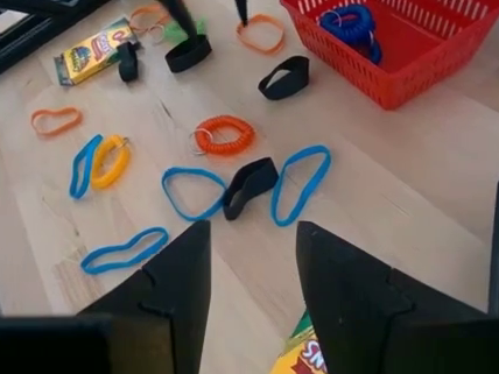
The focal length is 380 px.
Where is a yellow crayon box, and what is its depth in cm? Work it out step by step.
Position in the image: (91, 56)
Opposite edges: (57, 76), (132, 32)
Size in pixels = √((132 - 57)² + (76 - 32)²) = 87 px
Physical size ≈ 11.4 cm
Distance from the camera = focal length · physical size / size in pixels = 380 · 11.4 / 87 = 49.8 cm
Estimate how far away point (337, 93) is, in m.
0.35
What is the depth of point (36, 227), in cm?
37.1
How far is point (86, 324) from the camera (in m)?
0.04
